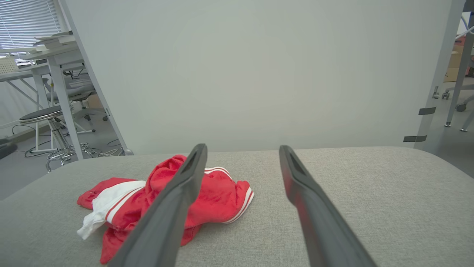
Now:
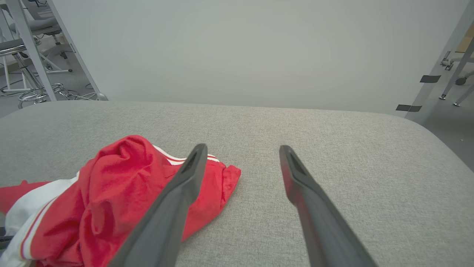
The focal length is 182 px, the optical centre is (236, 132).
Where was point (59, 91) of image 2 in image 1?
[84, 149]
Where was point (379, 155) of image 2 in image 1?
[397, 183]
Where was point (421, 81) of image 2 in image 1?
[419, 113]
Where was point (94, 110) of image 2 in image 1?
[132, 164]
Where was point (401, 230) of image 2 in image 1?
[431, 246]
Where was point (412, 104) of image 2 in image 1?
[417, 134]
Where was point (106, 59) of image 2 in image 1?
[136, 120]
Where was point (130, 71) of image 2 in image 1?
[156, 128]
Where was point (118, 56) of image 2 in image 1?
[147, 116]
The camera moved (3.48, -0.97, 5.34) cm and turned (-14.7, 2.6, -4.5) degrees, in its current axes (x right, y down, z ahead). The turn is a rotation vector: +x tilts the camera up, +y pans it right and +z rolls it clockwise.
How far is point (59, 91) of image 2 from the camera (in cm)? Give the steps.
Match in image 1: (84, 149)
Lens distortion: too large to triangulate
Depth ≈ 127.5 cm
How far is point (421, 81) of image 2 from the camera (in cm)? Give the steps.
Match in image 1: (419, 113)
Lens distortion: too large to triangulate
Depth ≈ 46.8 cm
